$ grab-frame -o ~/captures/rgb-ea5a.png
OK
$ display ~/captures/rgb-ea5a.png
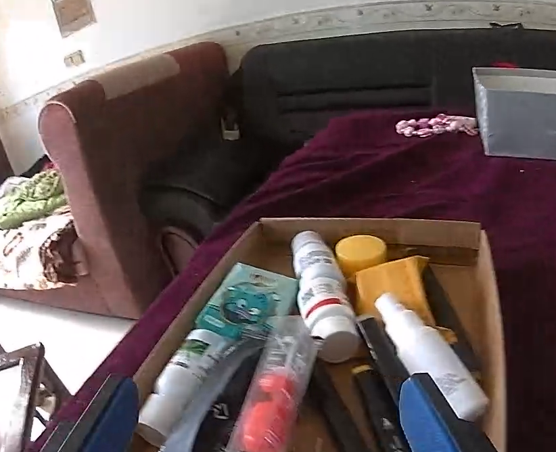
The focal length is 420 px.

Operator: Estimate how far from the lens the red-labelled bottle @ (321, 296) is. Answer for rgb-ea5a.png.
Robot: About 0.267 meters.
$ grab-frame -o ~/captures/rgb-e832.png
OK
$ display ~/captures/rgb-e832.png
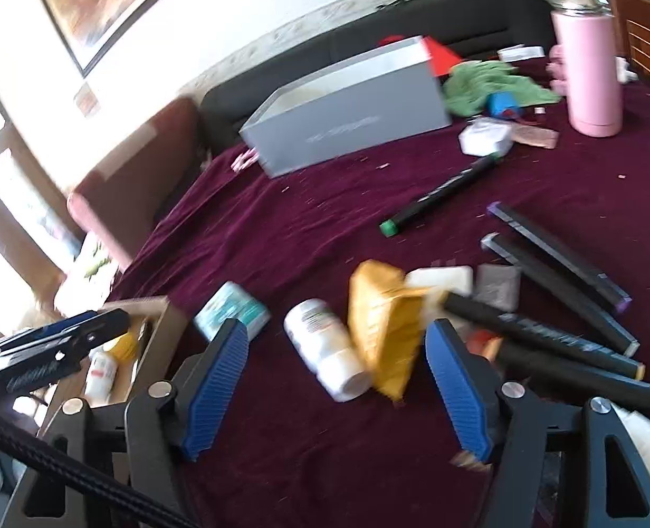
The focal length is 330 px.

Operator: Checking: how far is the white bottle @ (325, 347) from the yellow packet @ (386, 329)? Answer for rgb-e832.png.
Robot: About 0.052 meters.
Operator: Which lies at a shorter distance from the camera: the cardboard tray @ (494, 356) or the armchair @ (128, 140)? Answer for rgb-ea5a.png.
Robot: The cardboard tray.
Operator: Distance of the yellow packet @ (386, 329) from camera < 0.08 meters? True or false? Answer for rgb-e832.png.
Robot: False.
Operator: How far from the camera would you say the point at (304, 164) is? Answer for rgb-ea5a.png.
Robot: About 0.560 meters.
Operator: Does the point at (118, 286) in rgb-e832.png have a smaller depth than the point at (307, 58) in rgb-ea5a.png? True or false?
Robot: True.
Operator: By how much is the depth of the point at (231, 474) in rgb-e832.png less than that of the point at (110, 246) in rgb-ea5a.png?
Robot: 1.132 meters.
